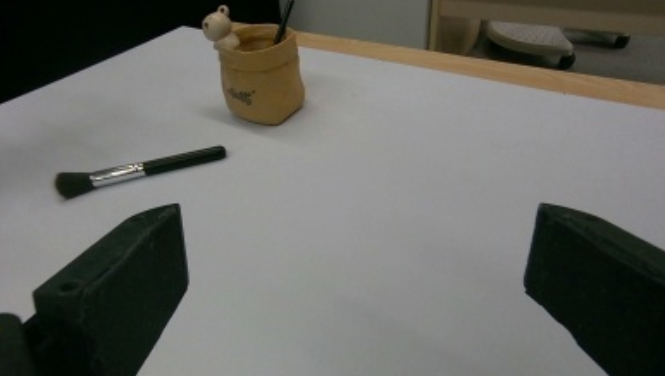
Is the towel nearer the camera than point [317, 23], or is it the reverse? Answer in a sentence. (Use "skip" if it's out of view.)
skip
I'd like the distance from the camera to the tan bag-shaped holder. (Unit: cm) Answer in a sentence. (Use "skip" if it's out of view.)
The tan bag-shaped holder is at a depth of 34.3 cm.
